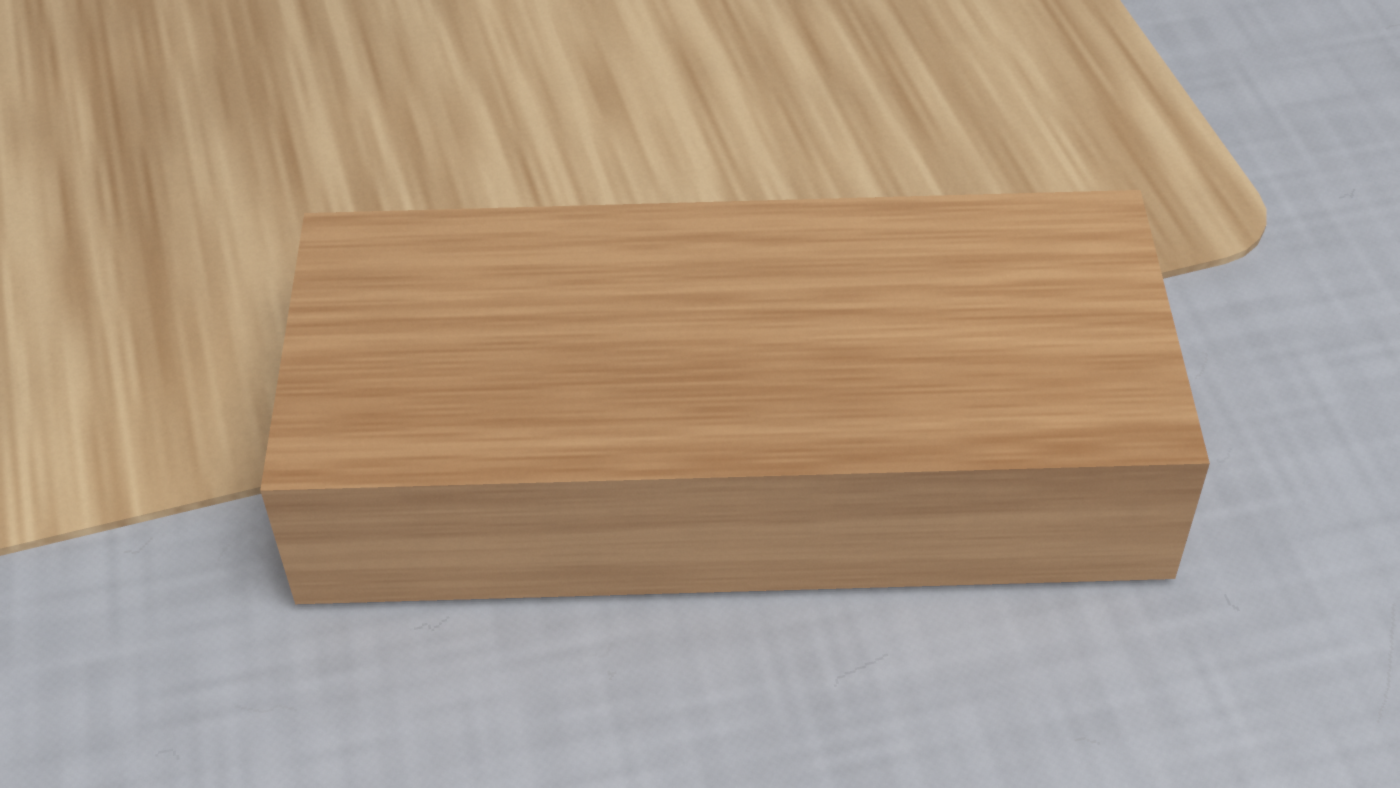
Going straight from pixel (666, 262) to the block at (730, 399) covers 1 in.
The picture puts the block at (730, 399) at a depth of 10 in.
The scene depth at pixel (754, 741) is 9 in.
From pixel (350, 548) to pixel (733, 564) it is 2 in.
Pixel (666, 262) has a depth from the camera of 10 in.
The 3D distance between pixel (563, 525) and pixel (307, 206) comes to 3 in.
